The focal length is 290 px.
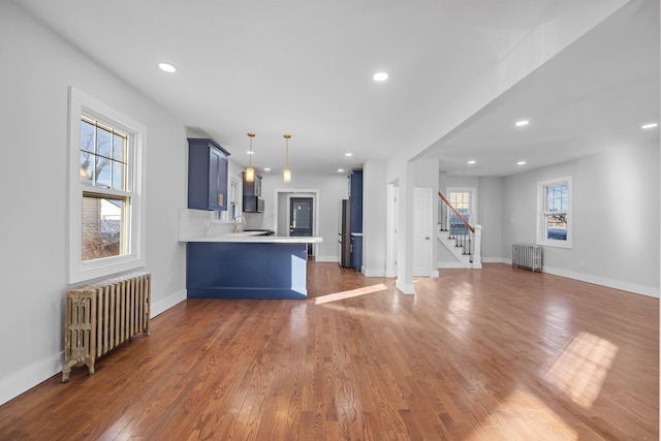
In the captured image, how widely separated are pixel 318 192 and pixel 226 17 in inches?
266

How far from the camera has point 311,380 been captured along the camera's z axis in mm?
2227

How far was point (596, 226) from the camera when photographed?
610cm

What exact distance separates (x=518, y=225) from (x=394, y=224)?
4308mm

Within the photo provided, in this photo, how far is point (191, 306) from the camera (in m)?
4.20

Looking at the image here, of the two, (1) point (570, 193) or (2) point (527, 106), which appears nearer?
(2) point (527, 106)

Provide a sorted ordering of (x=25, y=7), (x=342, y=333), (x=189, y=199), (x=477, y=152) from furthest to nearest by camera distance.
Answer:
(x=477, y=152) → (x=189, y=199) → (x=342, y=333) → (x=25, y=7)

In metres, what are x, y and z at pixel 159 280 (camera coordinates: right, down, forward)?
(-2.24, 0.78, 3.86)

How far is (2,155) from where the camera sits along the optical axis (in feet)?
6.26

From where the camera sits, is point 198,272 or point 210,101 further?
point 198,272

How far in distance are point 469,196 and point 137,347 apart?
8.92 meters

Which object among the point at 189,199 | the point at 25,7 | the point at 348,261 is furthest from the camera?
the point at 348,261

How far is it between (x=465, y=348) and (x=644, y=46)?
114 inches

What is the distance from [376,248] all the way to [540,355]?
4.00 m

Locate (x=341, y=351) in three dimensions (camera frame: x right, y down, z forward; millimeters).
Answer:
(101, 1218, 2738)

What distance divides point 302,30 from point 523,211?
8286 mm

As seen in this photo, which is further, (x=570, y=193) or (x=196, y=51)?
(x=570, y=193)

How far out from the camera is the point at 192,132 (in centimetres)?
466

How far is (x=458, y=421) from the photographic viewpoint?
70.6 inches

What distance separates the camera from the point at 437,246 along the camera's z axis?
739 cm

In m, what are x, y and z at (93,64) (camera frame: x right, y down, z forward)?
(-2.12, -1.39, 2.63)

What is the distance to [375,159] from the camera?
21.4 ft

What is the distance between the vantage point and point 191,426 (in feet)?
5.63
